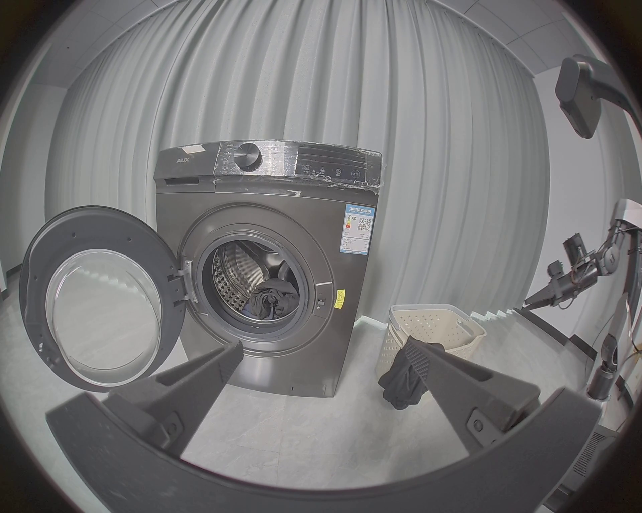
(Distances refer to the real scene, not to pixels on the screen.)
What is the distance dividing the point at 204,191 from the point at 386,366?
2.839 feet

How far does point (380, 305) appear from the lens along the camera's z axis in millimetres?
1074

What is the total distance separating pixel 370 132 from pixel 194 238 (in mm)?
966

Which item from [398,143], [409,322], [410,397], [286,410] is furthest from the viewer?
[398,143]

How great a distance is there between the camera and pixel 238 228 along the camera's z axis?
0.398 m

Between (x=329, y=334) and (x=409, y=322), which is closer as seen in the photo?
(x=329, y=334)

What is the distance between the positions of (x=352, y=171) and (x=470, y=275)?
1346 millimetres

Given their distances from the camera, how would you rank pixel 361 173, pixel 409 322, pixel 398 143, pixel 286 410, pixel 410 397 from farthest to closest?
1. pixel 398 143
2. pixel 409 322
3. pixel 286 410
4. pixel 410 397
5. pixel 361 173

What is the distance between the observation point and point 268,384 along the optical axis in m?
0.542

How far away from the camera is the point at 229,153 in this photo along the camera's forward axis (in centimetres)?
33.7

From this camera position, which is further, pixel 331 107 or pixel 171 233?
pixel 331 107

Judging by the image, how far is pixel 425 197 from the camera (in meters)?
0.906

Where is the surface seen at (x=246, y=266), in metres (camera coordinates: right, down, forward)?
(-0.325, 0.045, 0.728)

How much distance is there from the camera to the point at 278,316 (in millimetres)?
552

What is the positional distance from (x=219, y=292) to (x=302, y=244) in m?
0.350

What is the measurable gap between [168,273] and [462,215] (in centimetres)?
145.6

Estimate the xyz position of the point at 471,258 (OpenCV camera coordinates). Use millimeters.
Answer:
(1081, 11, 997)

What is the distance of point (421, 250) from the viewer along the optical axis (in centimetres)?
98.9

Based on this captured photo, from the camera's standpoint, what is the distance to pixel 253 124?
2.551 ft

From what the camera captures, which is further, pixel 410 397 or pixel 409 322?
pixel 409 322

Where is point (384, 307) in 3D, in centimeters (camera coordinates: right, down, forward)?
(41.8, 32.9, 106.3)

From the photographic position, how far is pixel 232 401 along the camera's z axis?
50.1cm

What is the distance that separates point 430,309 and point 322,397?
0.611 m
